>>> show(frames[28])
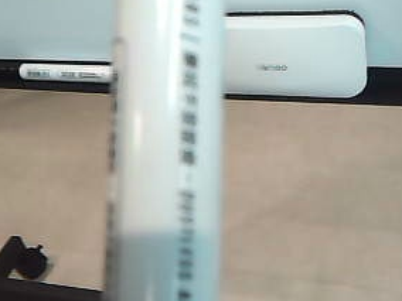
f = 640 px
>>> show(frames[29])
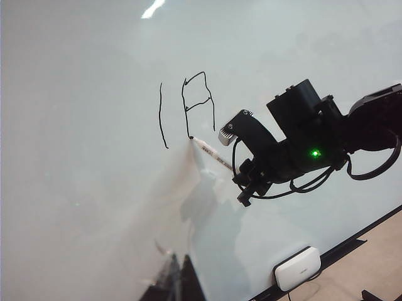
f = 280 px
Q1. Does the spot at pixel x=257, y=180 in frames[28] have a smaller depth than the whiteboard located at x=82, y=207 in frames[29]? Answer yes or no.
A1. No.

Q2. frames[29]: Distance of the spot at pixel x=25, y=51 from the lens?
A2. 423 mm.

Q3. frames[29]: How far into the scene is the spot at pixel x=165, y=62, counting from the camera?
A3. 512 mm.

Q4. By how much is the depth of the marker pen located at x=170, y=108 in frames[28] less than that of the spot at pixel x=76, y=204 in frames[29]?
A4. 402 mm.

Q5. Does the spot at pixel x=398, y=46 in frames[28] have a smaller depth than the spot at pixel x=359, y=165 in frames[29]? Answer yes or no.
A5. Yes.

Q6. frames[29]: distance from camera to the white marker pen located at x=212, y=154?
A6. 575 mm.

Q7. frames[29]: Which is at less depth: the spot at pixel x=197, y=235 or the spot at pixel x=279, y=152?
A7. The spot at pixel x=279, y=152.

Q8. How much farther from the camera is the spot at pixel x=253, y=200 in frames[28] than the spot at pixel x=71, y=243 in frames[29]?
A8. 868 mm.

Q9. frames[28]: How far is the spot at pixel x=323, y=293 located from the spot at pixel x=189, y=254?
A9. 1104 mm.

